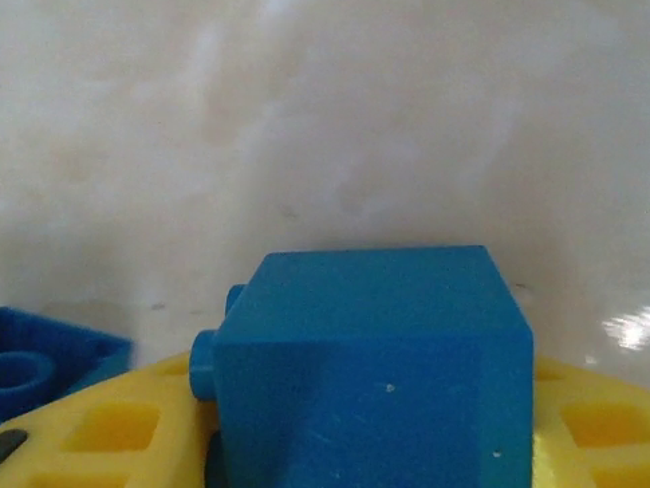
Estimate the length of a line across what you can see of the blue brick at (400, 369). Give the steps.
Physical span ≈ 4.0 cm
Opposite edges: (212, 369), (531, 369)
Span in pixels = 531 − 212 = 319 px
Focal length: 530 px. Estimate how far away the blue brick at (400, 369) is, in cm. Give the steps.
Depth = focal length × physical span / span in pixels = 530 × 4.0 / 319 = 6.6 cm
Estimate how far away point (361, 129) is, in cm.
9.7
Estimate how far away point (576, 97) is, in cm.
9.1
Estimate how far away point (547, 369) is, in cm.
8.1
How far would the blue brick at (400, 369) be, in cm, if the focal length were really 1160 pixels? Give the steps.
Depth = focal length × physical span / span in pixels = 1160 × 4.0 / 319 = 14.5 cm
